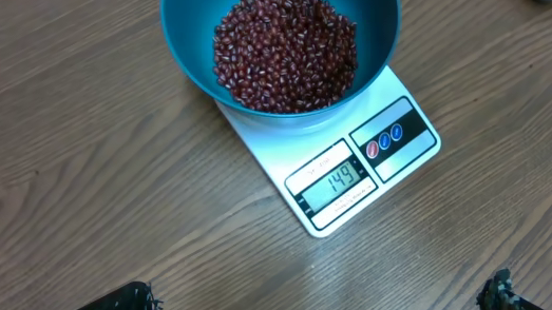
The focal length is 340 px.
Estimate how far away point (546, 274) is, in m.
0.323
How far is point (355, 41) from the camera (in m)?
0.298
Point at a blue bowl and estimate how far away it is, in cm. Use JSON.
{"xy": [194, 10], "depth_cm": 26.2}
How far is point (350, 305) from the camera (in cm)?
30.3
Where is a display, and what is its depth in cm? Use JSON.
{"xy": [330, 187], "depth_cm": 30.3}
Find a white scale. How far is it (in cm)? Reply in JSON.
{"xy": [335, 155], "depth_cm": 30.5}
